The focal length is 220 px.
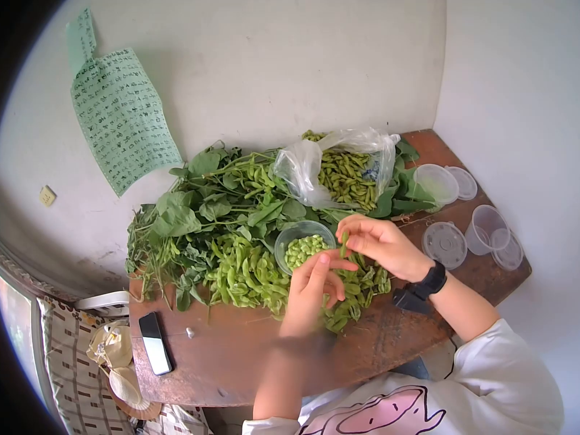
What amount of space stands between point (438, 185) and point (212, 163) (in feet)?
1.760

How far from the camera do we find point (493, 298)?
1.024 ft

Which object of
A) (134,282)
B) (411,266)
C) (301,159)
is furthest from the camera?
(134,282)

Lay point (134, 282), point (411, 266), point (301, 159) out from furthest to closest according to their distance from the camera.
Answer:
point (134, 282), point (301, 159), point (411, 266)

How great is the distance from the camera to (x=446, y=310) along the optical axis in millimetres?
268

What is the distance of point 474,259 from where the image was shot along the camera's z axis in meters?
0.375

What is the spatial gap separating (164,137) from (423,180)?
25.36 inches

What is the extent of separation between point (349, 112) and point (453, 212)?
1.271ft

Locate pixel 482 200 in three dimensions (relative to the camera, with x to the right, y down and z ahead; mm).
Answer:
(532, -49, 447)

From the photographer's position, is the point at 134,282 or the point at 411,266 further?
the point at 134,282

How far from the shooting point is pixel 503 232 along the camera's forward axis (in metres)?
0.365

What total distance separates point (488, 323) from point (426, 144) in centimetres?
55.1

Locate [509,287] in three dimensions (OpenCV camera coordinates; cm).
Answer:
(50.0, 17.1, 30.5)

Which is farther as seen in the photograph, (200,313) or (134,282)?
(134,282)

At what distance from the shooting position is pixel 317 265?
0.293 meters

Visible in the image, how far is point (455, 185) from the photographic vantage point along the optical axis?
413mm

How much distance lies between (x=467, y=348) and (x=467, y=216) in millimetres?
349

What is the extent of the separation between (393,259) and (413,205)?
0.195 m

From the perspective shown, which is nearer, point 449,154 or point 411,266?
point 411,266

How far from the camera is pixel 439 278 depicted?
26.6 centimetres

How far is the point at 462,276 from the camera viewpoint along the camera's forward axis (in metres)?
0.364

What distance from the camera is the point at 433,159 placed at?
1.776ft

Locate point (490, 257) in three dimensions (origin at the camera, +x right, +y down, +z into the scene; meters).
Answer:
(0.472, 0.100, 0.365)
